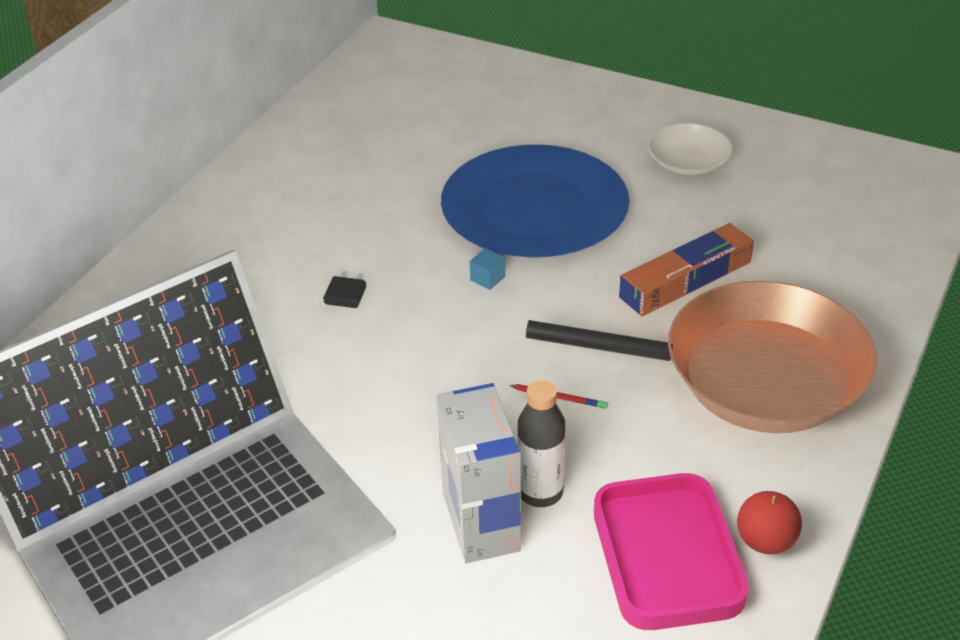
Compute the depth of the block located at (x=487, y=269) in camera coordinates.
Roughly 1.69 m from the viewpoint.
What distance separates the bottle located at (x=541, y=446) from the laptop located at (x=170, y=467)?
My estimate is 0.42 m.
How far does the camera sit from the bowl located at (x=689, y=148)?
It's about 1.93 m away.
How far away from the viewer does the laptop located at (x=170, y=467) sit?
About 1.47 m.
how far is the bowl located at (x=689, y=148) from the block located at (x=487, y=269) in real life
About 0.42 m.
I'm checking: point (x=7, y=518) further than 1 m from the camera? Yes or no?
yes
